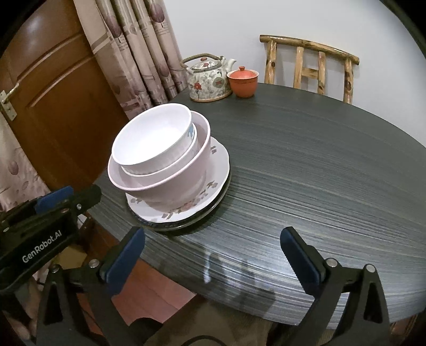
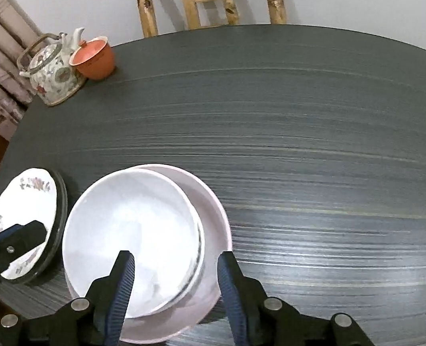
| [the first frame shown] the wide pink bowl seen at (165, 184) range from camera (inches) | 6.4 |
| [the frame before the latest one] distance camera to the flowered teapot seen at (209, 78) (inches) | 15.2 |
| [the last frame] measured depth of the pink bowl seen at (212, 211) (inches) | 7.4 |
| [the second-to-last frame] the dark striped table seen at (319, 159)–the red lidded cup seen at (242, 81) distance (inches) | 10.8 |
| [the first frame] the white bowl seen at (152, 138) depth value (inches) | 9.3 |
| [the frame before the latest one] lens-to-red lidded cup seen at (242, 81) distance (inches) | 14.5 |
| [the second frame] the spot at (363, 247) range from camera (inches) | 8.7 |
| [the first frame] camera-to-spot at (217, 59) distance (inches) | 16.2 |
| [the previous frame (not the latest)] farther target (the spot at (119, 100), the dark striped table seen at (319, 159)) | spot at (119, 100) |
